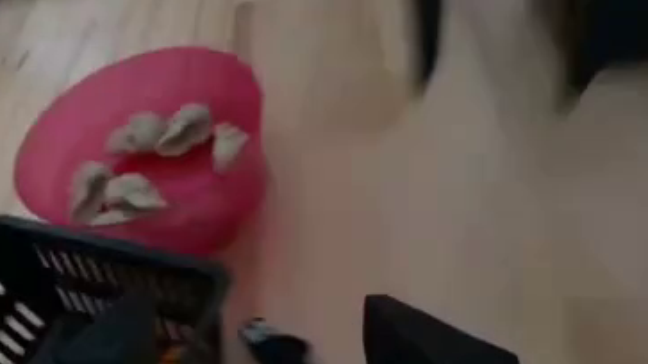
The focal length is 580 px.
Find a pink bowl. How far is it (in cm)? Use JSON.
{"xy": [51, 164], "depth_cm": 27.2}
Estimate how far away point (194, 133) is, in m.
0.289
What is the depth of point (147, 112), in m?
0.297
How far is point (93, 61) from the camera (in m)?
0.387
